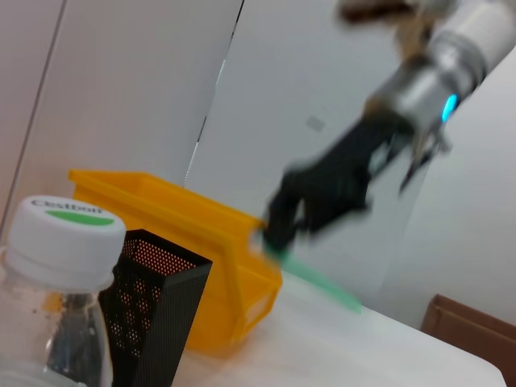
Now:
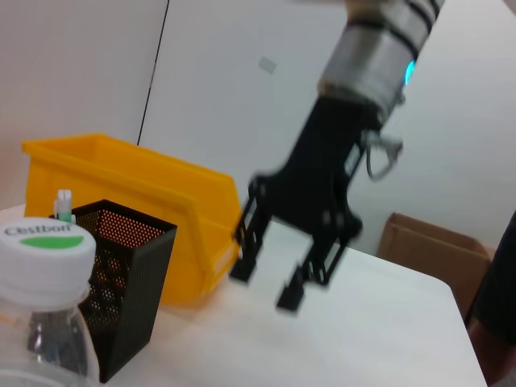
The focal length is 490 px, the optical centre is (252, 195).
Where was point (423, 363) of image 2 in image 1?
out of view
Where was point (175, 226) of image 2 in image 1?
[210, 262]
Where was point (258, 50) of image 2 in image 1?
[308, 108]
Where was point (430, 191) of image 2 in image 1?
[477, 274]
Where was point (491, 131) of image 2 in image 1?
out of view
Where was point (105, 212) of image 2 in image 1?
[141, 242]
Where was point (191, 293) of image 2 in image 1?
[220, 339]
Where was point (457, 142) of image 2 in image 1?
[507, 225]
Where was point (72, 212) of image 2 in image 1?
hidden
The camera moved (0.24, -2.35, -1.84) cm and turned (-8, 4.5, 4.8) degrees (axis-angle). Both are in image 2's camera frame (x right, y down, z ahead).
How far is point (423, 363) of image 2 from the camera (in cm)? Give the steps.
Same point in image 1: out of view, so can't triangulate
Depth by eye ≈ 52.8 cm
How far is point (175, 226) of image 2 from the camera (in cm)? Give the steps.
Same point in image 1: (210, 262)
Lens distortion: small
Corrected for the turn = (210, 262) rotated by (8, -4.5, -4.8) degrees = (174, 198)
Parallax in y = 198 - 226 = -28 px
Pixels from centre = 198 - 195 = 3 px
Depth = (focal length · move down - pixels from centre · move ahead) / parallax = (490 · (-2.35) - 3 · (-1.84)) / (-28) = (-1151.5 - (-5.52)) / (-28) = -1145.98 / (-28) = 40.9 cm
